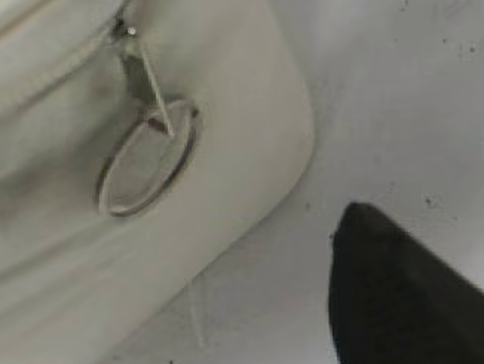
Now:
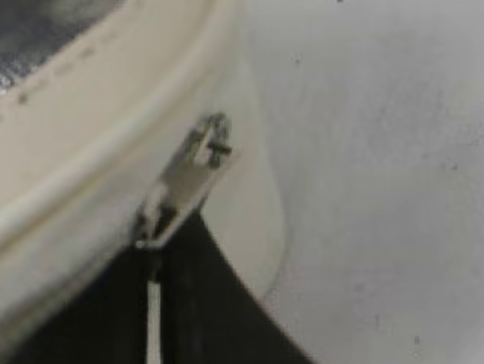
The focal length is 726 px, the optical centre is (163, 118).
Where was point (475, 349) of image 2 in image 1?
[472, 205]
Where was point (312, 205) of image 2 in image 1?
[330, 94]
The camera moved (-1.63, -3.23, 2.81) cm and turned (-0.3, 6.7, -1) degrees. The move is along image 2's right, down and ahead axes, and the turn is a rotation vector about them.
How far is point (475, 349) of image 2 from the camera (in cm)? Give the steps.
Same point in image 1: (472, 205)
Lens distortion: small
Corrected for the turn = (472, 205) rotated by (0.3, -6.7, 1) degrees = (374, 202)
Disparity in y = 202 - 349 = -147 px
Pixels from centre = 202 - 118 = 84 px
Depth = (focal length * move down - pixels from centre * move ahead) / disparity = (726 * (-3.23) - 84 * 2.81) / (-147) = (-2344.98 - 236.04) / (-147) = -2581.02 / (-147) = 17.6 cm
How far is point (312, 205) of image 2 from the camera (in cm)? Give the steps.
Same point in image 1: (330, 94)
Lens distortion: small
Corrected for the turn = (330, 94) rotated by (0.3, -6.7, 1) degrees = (243, 93)
Disparity in y = 93 - 205 = -112 px
Pixels from centre = 93 - 118 = -25 px
Depth = (focal length * move down - pixels from centre * move ahead) / disparity = (726 * (-3.23) - (-25) * 2.81) / (-112) = (-2344.98 - (-70.25)) / (-112) = -2274.73 / (-112) = 20.3 cm
